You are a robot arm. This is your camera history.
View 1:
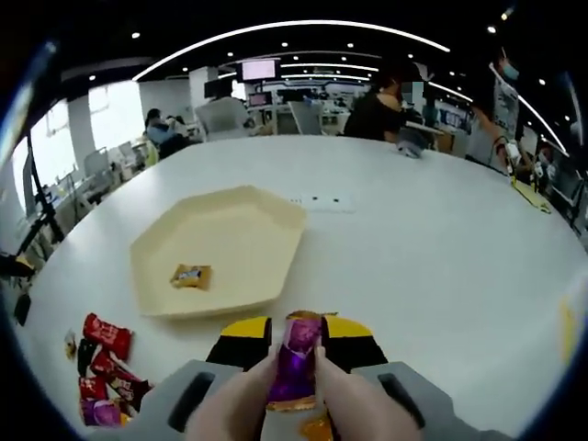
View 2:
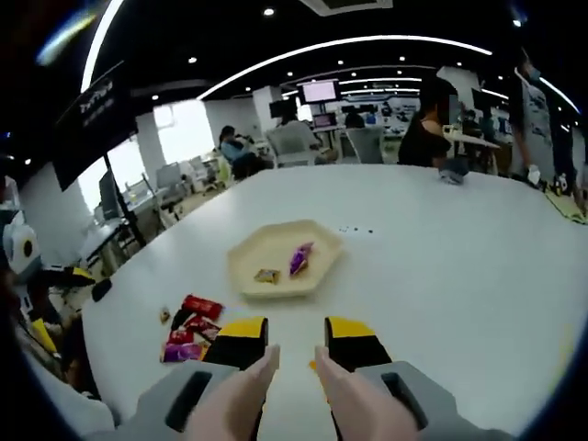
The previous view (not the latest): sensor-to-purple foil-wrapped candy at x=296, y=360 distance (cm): 9.4
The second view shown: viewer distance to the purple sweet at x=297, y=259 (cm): 32.2
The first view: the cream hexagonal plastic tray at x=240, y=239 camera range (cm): 22.1
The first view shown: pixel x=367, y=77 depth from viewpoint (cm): 443.7
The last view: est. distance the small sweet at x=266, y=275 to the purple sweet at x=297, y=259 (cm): 6.0
